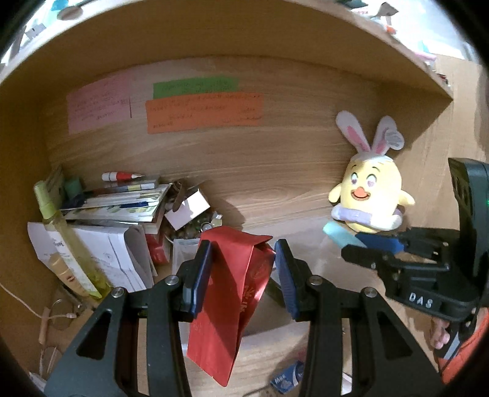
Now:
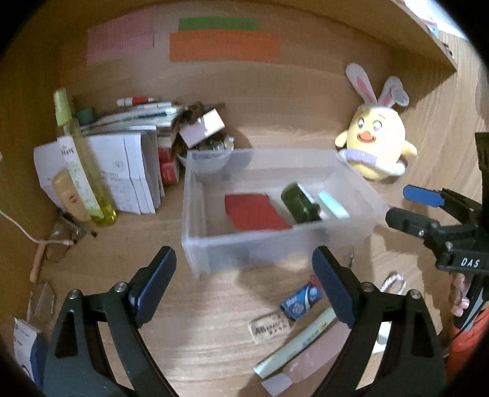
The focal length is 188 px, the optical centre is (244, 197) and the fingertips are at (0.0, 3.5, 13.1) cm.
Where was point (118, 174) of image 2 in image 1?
[109, 263]
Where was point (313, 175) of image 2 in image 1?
[305, 244]
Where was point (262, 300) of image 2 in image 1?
[253, 378]
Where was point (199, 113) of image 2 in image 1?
[183, 196]
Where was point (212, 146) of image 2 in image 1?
[199, 226]
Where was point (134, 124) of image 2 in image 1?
[118, 215]
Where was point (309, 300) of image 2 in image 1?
[296, 377]
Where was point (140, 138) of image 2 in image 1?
[124, 236]
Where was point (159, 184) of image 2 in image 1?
[151, 266]
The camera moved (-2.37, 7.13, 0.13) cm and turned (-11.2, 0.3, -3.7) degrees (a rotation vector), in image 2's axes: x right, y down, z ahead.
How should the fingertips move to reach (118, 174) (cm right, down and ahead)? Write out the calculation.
Match in image 1: (109, 263)
Lens distortion: too large to triangulate
Depth by eye ~ 21.6 cm
Right of the camera ~ -17.4 cm
Down from the camera ~ -3.2 cm
Offset = (right, down, depth) - fingertips = (-17.4, -3.2, 21.6) - (0.0, 3.5, 13.1) = (-17.4, -6.7, 8.5) cm
Between the fingers? no
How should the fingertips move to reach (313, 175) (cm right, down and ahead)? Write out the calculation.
Match in image 1: (305, 244)
Lens distortion: too large to triangulate
Depth by eye ~ 33.6 cm
Right of the camera ~ 13.1 cm
Down from the camera ~ -4.2 cm
Offset = (right, down, depth) - fingertips = (13.1, -4.2, 33.6) - (0.0, 3.5, 13.1) = (13.1, -7.7, 20.5) cm
Between the fingers? no
